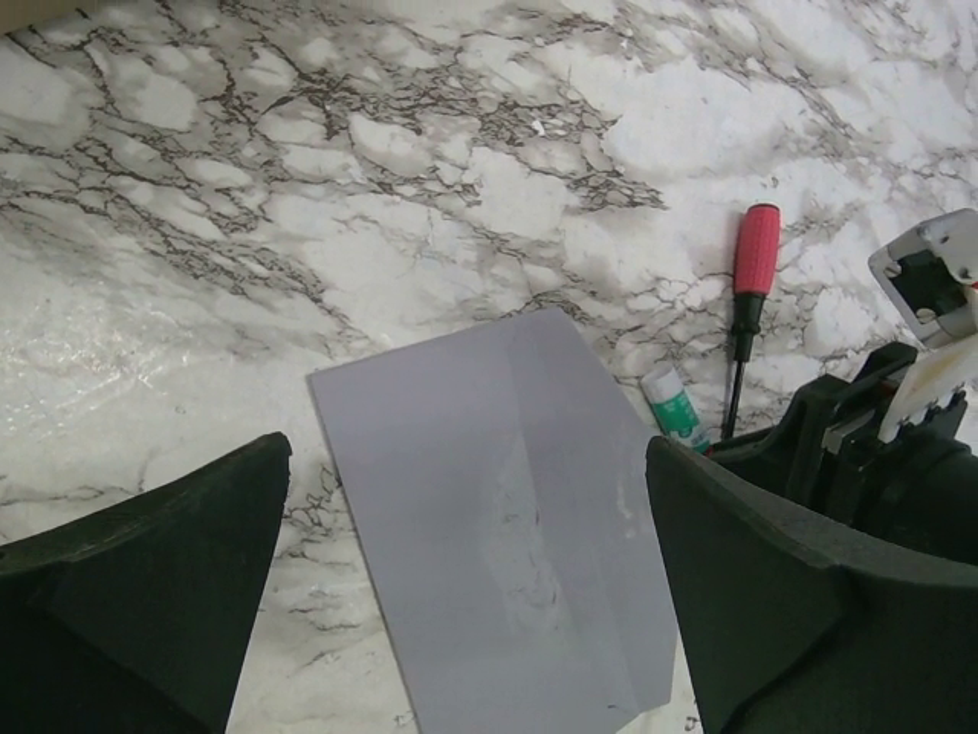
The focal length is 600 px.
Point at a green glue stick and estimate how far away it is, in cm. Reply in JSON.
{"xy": [663, 389], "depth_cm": 32.2}
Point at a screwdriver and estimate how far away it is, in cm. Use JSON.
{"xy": [755, 259], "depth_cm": 35.8}
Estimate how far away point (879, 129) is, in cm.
46.3
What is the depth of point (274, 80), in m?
0.249
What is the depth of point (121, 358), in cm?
21.8
